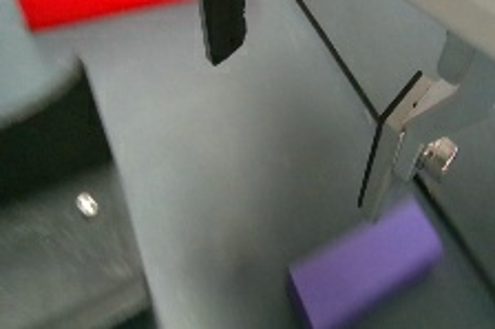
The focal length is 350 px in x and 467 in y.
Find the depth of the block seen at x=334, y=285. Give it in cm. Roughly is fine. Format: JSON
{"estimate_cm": 20}
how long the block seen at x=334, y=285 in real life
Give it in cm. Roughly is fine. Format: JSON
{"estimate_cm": 10}
